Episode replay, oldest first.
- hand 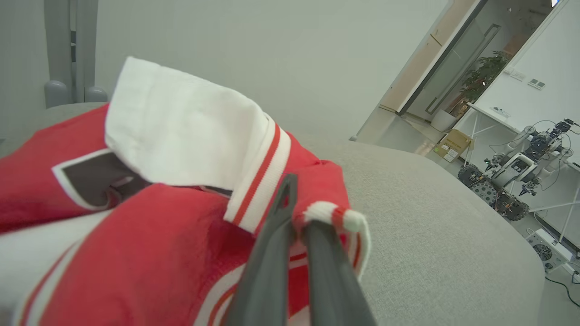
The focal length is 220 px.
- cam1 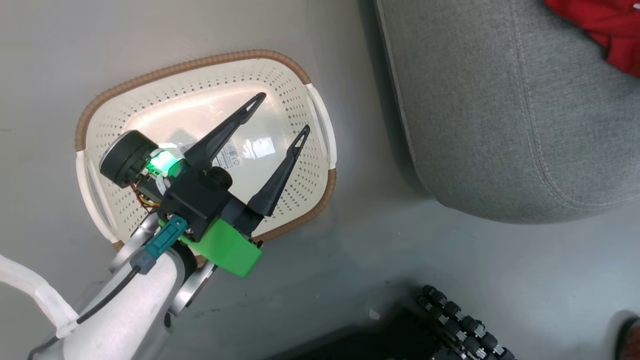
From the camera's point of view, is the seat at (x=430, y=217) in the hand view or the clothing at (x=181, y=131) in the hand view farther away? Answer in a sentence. The seat, it's more distant.
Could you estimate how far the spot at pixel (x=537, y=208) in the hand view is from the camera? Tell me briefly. Roughly 208.9 centimetres.
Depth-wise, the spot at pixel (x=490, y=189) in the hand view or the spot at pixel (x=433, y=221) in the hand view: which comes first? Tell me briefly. the spot at pixel (x=433, y=221) in the hand view
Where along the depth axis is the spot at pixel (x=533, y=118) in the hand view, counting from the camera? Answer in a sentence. That's 227.1 centimetres.
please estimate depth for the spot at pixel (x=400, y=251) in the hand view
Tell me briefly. Looks like 28.5 centimetres.
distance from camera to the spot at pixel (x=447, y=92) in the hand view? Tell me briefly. Roughly 347.8 centimetres from the viewpoint.
